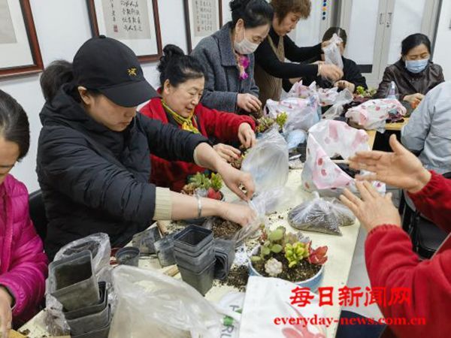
Operator: How far is the potted succulent arrangement near (288, 258) from where the picture was taken? Measure in millimeters. Use a full sentence.
Robot: From where the picture was taken, the potted succulent arrangement near (288, 258) is about 1089mm away.
Operator: What distance is the black baseball cap from the camera at? Measure in millimeters. Use a full sentence.
Robot: In camera coordinates, the black baseball cap has a depth of 1202mm.
Operator: the depth at the clear plastic bag near (98, 270)? Measure in millimeters. Use a full sentence.
Robot: The distance from the camera to the clear plastic bag near (98, 270) is 1056mm.
